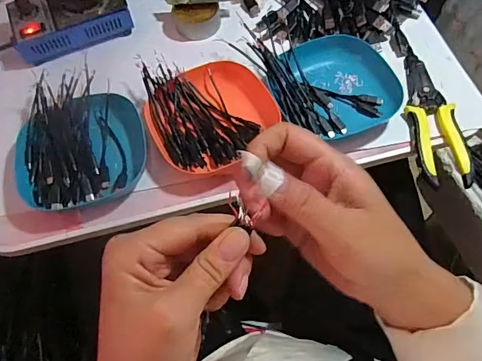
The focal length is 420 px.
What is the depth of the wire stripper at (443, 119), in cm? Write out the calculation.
Edges: (423, 62), (464, 185)
Real size ≈ 14.8 cm
Apparent size = √((464 − 423)² + (185 − 62)²) = 130 px
Distance = focal length × real size ÷ apparent size = 420 × 14.8 ÷ 130 = 47.8 cm
